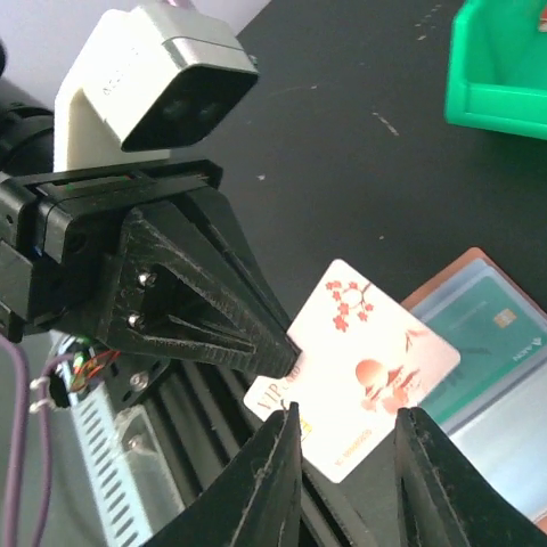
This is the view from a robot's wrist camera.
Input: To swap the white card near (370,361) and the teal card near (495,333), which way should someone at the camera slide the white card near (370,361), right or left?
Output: right
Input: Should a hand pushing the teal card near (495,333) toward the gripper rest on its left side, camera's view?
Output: no
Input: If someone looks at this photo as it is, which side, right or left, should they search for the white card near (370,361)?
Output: right
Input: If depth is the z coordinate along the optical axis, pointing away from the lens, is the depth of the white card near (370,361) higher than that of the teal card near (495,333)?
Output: no
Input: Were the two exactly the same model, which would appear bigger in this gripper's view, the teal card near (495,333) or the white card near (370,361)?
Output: the white card
